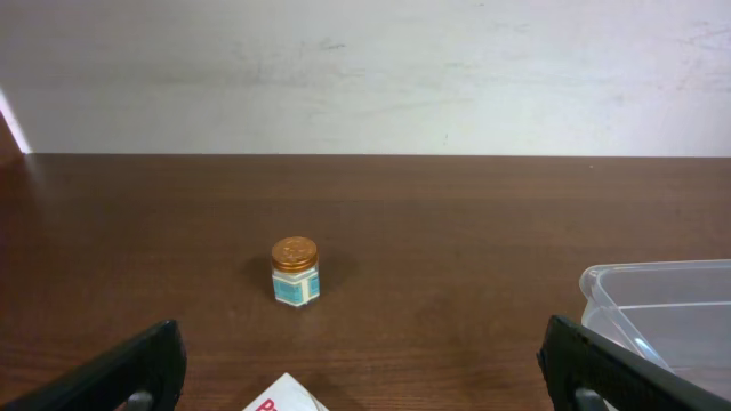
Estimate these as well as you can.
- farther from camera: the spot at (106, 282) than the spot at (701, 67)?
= Nope.
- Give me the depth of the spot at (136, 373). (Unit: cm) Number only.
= 7.6
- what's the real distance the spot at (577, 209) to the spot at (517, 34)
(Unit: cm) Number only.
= 26.3
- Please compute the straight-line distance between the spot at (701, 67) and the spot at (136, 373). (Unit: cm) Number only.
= 76.9
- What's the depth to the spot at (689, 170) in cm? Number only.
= 59.0
